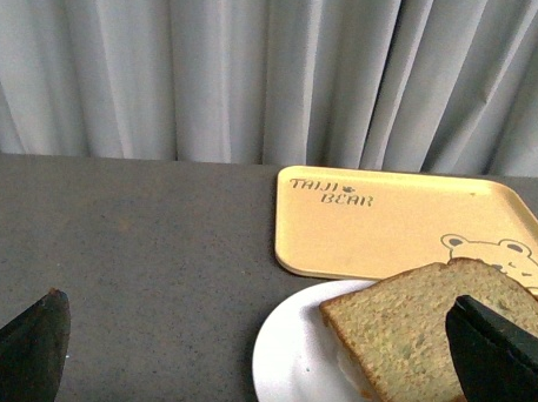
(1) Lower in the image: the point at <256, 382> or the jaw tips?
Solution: The point at <256, 382> is lower in the image.
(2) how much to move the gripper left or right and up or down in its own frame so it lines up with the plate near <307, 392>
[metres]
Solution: Go 0.065 m right and 0.233 m down.
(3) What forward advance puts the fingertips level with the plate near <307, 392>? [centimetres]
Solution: 16.4 cm from the fingertips.
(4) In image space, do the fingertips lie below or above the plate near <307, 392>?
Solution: In the frame, the fingertips are above the plate near <307, 392>.
